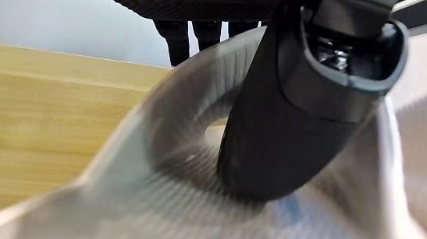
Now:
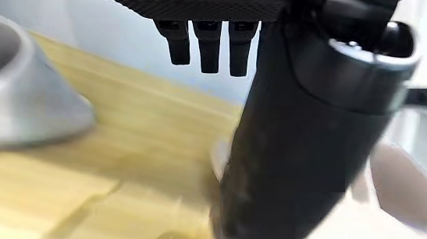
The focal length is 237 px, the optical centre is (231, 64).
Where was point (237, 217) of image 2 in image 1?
on the gripper
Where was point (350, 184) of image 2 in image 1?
on the gripper
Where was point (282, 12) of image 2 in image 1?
on the gripper
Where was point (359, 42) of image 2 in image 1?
on the gripper
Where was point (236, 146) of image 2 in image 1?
on the gripper
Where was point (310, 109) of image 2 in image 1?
on the gripper
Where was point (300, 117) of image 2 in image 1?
on the gripper
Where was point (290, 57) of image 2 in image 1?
on the gripper
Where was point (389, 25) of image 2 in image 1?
on the gripper
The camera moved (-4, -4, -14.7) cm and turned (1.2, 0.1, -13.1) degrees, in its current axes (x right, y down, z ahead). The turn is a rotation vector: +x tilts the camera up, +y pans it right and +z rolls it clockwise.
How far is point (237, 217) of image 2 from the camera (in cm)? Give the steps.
Match in image 1: it moves with the camera, so can't triangulate
Depth by eye ≈ 8.8 cm
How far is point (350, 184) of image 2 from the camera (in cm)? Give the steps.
Match in image 1: it moves with the camera, so can't triangulate
Depth by eye ≈ 7.0 cm
